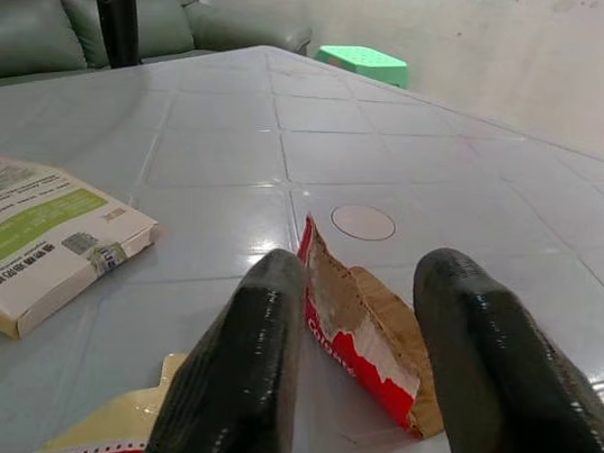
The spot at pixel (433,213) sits 37.9 centimeters from the camera.
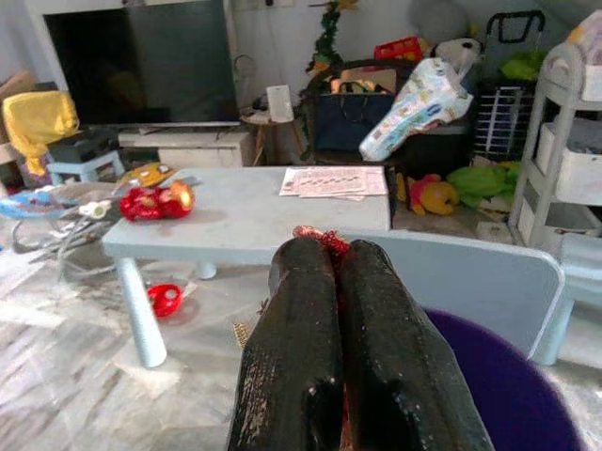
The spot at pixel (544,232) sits 131.8 centimeters from the camera.
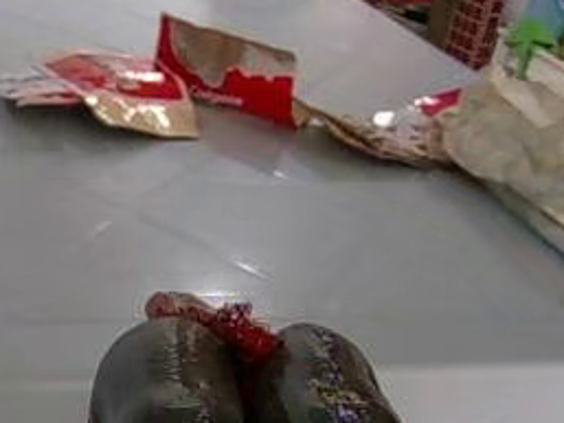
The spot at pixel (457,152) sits 57.0 centimeters from the camera.
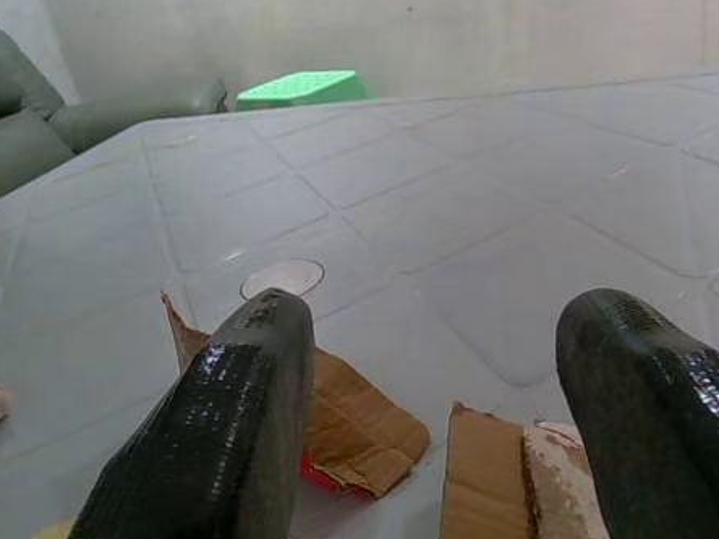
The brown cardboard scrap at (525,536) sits 18.3 centimeters from the camera.
